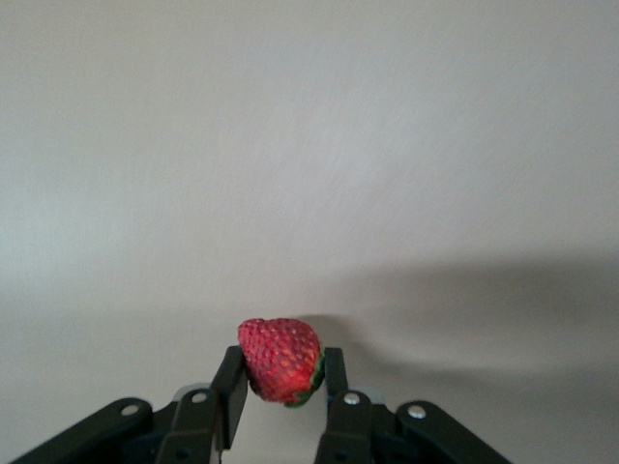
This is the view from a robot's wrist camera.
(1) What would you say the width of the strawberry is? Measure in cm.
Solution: 3.0 centimeters
